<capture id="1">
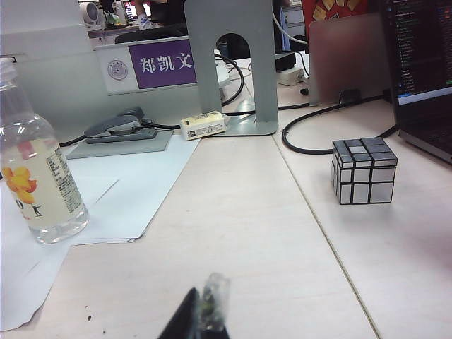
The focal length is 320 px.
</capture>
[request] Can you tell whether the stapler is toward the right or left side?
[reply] Left.
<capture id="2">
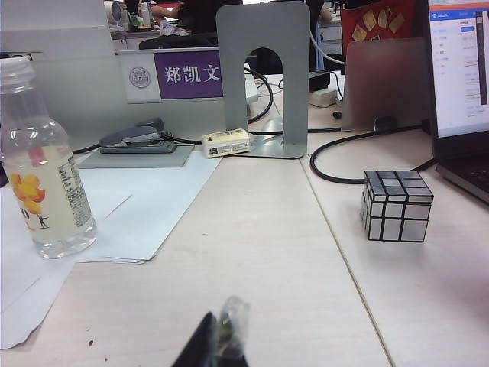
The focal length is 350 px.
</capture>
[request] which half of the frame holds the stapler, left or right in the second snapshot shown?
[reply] Left.
